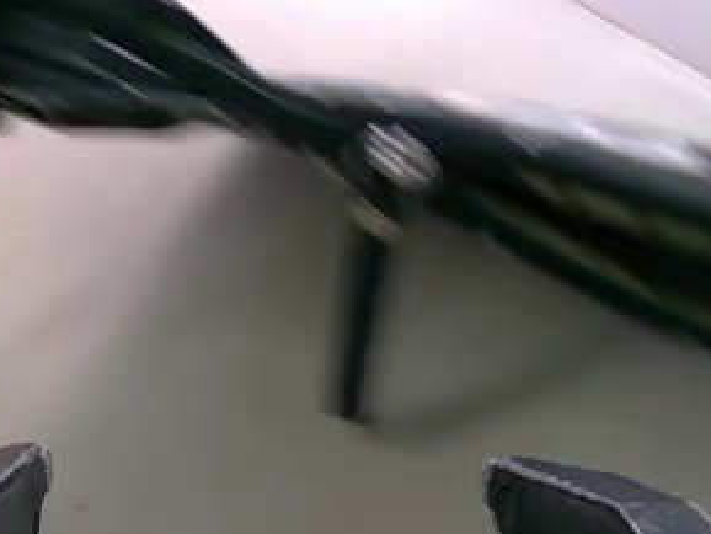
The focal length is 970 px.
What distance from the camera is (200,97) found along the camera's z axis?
0.651ft

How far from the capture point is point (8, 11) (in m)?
0.208

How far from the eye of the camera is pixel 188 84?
7.81 inches

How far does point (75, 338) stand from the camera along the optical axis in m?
0.251

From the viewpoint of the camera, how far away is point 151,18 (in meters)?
0.199

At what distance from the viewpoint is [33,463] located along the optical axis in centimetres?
8.5

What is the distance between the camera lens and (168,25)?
199 mm

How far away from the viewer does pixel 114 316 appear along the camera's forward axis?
0.834ft

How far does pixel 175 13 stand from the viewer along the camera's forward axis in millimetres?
200
